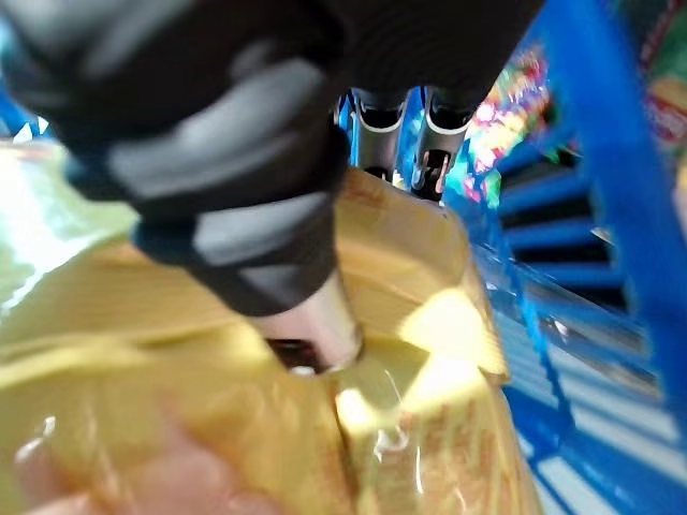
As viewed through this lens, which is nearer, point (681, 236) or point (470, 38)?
point (470, 38)

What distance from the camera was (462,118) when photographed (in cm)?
11.9

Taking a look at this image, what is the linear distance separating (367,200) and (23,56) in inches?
3.35

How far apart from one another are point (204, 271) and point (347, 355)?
0.05 meters

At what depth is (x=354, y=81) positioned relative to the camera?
68 millimetres

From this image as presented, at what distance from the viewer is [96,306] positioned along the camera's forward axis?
108 mm

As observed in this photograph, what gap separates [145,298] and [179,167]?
74 mm

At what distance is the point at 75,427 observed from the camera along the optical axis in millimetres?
102

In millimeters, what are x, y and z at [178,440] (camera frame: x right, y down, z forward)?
(-46, 51, 104)

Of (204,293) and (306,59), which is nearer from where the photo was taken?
(306,59)

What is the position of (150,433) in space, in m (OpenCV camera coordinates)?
(-0.054, 0.049, 0.104)

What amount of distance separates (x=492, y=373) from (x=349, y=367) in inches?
1.82

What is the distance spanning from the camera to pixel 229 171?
0.05m

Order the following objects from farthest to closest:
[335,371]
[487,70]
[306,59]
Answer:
[335,371] > [487,70] > [306,59]

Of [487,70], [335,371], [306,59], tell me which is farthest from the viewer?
[335,371]

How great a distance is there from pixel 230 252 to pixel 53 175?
9.8cm

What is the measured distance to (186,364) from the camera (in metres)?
0.11

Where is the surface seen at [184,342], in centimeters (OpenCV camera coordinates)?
(-4.8, 2.3, 11.3)

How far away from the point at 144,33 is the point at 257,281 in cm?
4.1

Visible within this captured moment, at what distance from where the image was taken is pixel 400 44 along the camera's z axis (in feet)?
0.21

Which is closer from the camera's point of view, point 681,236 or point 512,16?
point 512,16

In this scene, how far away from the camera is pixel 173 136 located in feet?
0.16

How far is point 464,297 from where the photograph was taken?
11.2 cm
